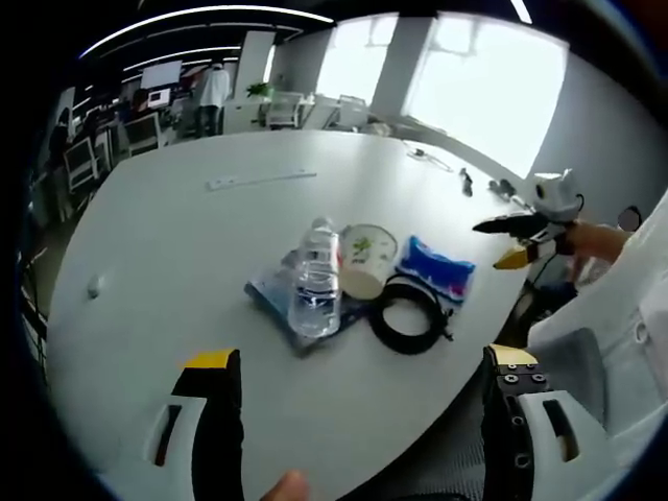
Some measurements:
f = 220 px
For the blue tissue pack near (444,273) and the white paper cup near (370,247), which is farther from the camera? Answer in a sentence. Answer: Of the blue tissue pack near (444,273) and the white paper cup near (370,247), the one farther from the camera is the blue tissue pack.
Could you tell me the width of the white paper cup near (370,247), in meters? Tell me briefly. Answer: The white paper cup near (370,247) is roughly 0.064 meters across.
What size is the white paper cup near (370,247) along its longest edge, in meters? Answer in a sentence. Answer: The maximum extent of the white paper cup near (370,247) is roughly 0.096 meters.
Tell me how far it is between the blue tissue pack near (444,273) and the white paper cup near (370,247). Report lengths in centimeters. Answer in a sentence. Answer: distance from the blue tissue pack near (444,273) to the white paper cup near (370,247) is roughly 15.7 centimeters
